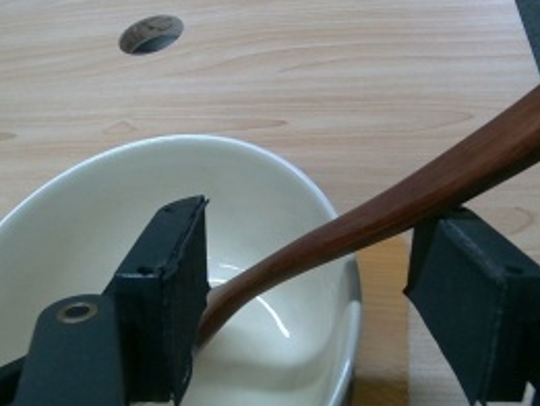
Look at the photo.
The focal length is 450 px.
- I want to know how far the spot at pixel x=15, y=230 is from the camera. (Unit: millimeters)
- The camera is 148 millimeters from the spot at pixel x=15, y=230.
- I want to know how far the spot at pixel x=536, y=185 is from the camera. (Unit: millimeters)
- The camera is 201 millimeters from the spot at pixel x=536, y=185.
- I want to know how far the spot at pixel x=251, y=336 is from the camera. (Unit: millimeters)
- The camera is 181 millimeters from the spot at pixel x=251, y=336.
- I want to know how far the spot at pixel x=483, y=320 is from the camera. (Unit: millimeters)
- The camera is 72 millimeters from the spot at pixel x=483, y=320.
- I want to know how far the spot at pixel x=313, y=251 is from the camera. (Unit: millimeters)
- The camera is 95 millimeters from the spot at pixel x=313, y=251.
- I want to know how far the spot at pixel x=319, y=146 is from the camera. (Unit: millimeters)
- The camera is 237 millimeters from the spot at pixel x=319, y=146.
